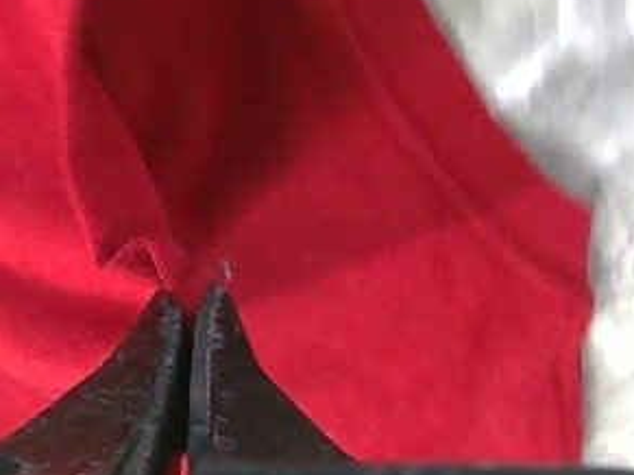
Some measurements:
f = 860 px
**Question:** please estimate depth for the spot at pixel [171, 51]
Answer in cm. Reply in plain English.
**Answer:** Estimated at 22 cm.

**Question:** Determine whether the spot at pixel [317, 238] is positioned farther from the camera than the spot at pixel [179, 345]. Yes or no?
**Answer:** yes

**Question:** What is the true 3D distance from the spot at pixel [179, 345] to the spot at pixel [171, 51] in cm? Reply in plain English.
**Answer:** Approximately 12 cm.

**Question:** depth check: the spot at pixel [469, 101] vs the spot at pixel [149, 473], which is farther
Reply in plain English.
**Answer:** The spot at pixel [469, 101] sits farther back.

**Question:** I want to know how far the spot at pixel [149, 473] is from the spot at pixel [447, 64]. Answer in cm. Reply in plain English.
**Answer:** roughly 16 cm

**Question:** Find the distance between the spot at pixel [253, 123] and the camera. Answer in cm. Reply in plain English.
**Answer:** Looks like 23 cm.

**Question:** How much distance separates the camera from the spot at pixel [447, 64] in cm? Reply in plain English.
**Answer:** Somewhere near 21 cm.

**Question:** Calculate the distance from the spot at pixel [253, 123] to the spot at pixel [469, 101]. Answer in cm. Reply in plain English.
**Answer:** roughly 6 cm

